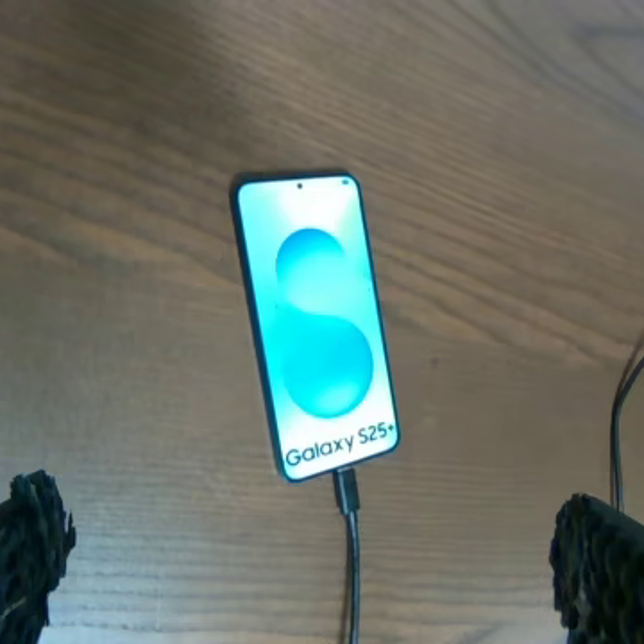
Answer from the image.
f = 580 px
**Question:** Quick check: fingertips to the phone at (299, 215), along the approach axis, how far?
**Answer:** about 23.0 cm

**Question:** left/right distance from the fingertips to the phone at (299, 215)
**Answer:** left 0.6 cm

